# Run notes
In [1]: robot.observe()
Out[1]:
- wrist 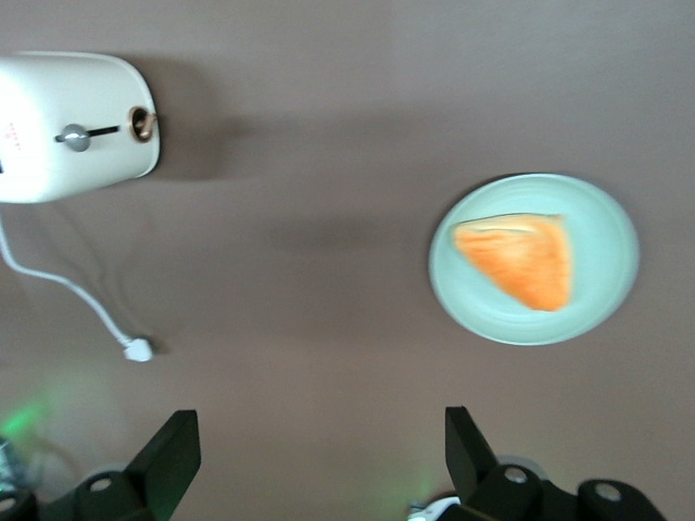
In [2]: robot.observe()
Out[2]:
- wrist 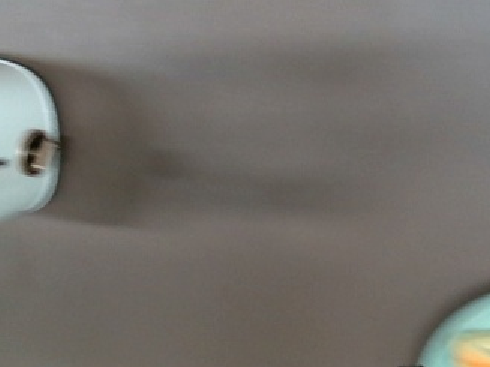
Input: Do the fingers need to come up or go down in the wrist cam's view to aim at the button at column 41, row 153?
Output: Up.
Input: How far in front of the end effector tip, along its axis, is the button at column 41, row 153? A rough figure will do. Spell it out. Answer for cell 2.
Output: Three hundred twenty-three millimetres.
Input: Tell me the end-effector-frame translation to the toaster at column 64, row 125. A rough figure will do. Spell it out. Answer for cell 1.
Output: Left two hundred fifty millimetres, then up one hundred forty-seven millimetres, then forward two hundred thirty-seven millimetres.
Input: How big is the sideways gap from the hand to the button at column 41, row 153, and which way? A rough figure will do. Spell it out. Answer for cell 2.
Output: Left one hundred seventy-nine millimetres.
